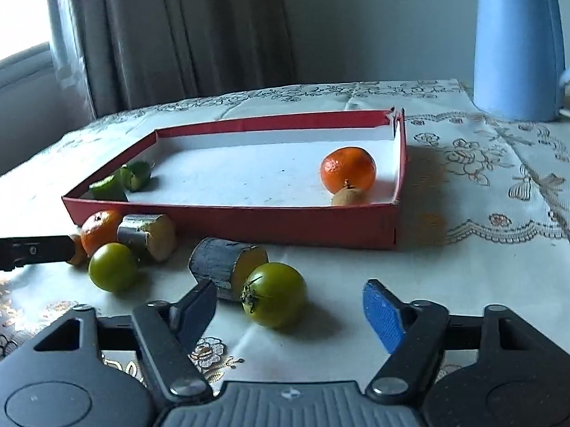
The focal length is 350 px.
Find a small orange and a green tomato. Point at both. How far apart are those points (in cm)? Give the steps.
Small orange: pixel (350, 166), depth ≈ 26.1 cm
Green tomato: pixel (273, 294), depth ≈ 16.2 cm
Gap across the image ≈ 9.1 cm
Depth gap = 26.1 − 16.2 = 9.9 cm
Straight-line distance = √(gap across the image² + depth gap²) = √(9.1² + 9.9²) = 13.4 cm
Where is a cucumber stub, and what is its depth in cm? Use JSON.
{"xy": [135, 174], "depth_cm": 33.9}
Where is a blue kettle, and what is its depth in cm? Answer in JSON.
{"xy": [521, 73], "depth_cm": 36.3}
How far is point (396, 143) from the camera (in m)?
0.326
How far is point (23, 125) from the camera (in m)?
0.791
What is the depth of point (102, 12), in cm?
75.8
